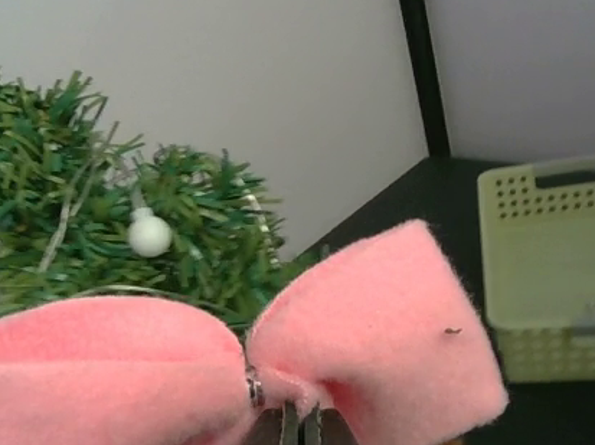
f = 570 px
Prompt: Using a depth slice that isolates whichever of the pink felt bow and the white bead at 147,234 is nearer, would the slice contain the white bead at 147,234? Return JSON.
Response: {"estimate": "no"}

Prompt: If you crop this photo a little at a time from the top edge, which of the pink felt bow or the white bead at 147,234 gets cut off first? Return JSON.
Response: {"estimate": "the white bead"}

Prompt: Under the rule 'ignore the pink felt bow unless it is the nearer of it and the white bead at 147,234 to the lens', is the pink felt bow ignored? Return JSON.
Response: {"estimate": "no"}

